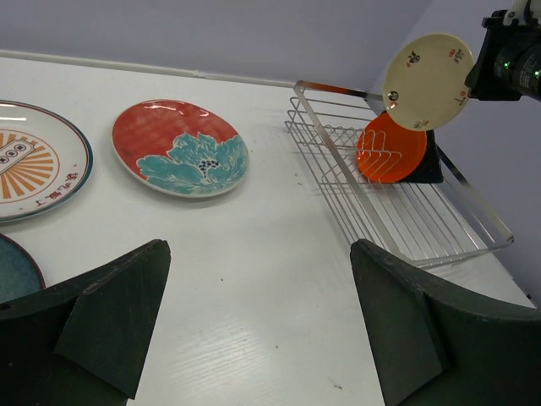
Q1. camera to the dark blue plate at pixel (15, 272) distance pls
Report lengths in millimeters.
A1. ~328 mm

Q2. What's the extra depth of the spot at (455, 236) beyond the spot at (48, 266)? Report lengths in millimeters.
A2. ~357 mm

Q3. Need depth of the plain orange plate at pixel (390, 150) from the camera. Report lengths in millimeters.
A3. ~671 mm

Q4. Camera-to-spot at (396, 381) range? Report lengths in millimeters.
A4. ~98 mm

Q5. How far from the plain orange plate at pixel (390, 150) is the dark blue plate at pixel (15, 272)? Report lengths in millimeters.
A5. ~631 mm

